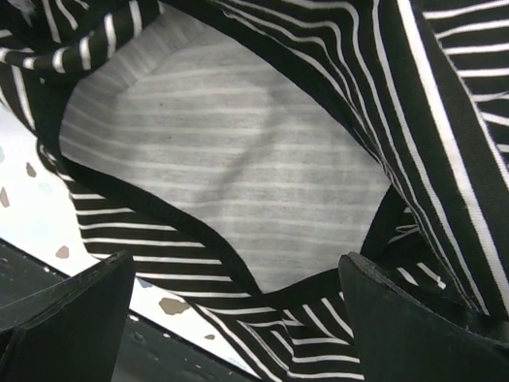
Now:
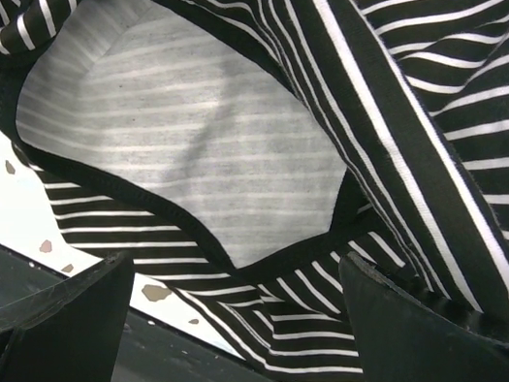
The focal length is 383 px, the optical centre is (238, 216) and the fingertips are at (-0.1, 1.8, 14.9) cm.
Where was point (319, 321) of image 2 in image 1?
[337, 345]
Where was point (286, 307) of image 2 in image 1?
[306, 331]
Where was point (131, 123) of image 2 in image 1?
[167, 141]
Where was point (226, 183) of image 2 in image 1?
[258, 208]
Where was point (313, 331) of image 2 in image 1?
[330, 354]
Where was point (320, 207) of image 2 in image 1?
[350, 239]
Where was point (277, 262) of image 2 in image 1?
[304, 289]
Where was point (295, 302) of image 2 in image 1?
[317, 327]
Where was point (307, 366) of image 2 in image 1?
out of view
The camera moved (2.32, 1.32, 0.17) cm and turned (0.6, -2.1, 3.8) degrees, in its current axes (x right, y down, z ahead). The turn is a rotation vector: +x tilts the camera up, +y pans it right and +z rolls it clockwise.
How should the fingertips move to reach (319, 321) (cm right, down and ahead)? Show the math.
In image 1: (337, 345)
Lens distortion: small
Corrected for the turn = (337, 345) rotated by (-0.6, 2.1, -3.8) degrees = (361, 343)
Parallax in x = 361 - 319 = 42 px
Pixels from centre = 361 - 238 = 123 px
Depth = (focal length * move right - pixels from centre * move ahead) / parallax = (383 * 2.32 - 123 * 0.17) / 42 = (888.56 - 20.91) / 42 = 867.65 / 42 = 20.7 cm
Right of the camera = (x - centre x) * depth / focal length = (319 - 238) * 20.7 / 383 = 4.4 cm
Down from the camera = (y - centre y) * depth / focal length = (321 - 216) * 20.7 / 383 = 5.7 cm
From the fingertips = (right, down, depth) - fingertips = (4.4, 5.7, 20.7) - (-0.1, 1.8, 14.9) = (4.5, 3.9, 5.8) cm
Would closing now pinch that exact spot? no
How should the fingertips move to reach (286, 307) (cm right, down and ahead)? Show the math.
In image 1: (306, 331)
Lens distortion: small
Corrected for the turn = (306, 331) rotated by (-0.6, 2.1, -3.8) degrees = (329, 331)
Parallax in x = 329 - 286 = 43 px
Pixels from centre = 329 - 238 = 91 px
Depth = (focal length * move right - pixels from centre * move ahead) / parallax = (383 * 2.32 - 91 * 0.17) / 43 = (888.56 - 15.47) / 43 = 873.09 / 43 = 20.3 cm
Right of the camera = (x - centre x) * depth / focal length = (286 - 238) * 20.3 / 383 = 2.5 cm
Down from the camera = (y - centre y) * depth / focal length = (307 - 216) * 20.3 / 383 = 4.8 cm
From the fingertips = (right, down, depth) - fingertips = (2.5, 4.8, 20.3) - (-0.1, 1.8, 14.9) = (2.6, 3.0, 5.4) cm
Would closing now pinch that exact spot? no
